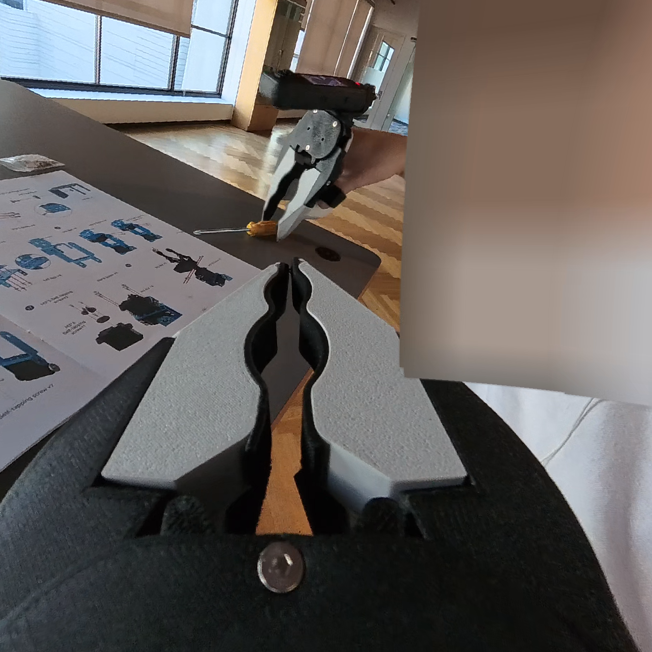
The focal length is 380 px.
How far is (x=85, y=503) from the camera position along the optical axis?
6.0 cm

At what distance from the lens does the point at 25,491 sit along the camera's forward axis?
6.1cm

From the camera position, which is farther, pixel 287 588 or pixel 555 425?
pixel 555 425

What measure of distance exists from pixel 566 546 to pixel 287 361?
0.859ft

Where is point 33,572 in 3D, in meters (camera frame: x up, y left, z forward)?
(-0.034, 0.041, 0.052)

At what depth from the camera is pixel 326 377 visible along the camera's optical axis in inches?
3.35

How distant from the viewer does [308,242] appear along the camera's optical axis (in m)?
0.51

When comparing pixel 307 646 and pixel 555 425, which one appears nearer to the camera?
pixel 307 646

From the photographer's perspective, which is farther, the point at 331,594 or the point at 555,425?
the point at 555,425

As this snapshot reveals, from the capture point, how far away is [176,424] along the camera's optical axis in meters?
0.07

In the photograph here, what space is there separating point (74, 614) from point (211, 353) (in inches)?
2.03

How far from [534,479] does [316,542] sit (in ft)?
0.13

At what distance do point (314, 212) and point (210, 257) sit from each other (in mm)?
149

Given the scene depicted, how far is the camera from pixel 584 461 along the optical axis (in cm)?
19.5

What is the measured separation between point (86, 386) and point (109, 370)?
2.1cm

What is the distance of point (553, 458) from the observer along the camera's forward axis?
20.8 cm

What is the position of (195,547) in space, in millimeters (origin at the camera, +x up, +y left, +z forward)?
(-30, 18, 53)

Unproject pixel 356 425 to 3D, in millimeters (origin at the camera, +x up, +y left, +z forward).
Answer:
(-18, -5, 76)

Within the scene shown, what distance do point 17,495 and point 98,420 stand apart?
1.6 centimetres

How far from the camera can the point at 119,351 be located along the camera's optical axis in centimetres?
25.6

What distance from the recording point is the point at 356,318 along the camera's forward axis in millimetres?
104
